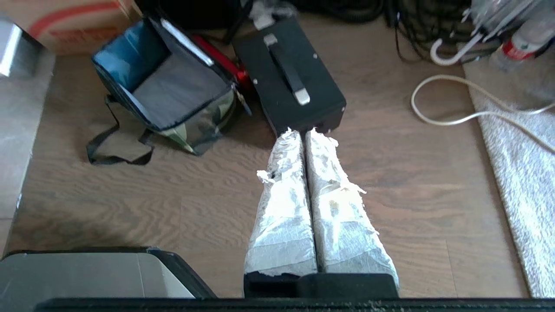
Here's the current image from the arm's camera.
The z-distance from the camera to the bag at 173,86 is 799mm.
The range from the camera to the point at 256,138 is 743mm.
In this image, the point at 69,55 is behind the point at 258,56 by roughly 222mm.
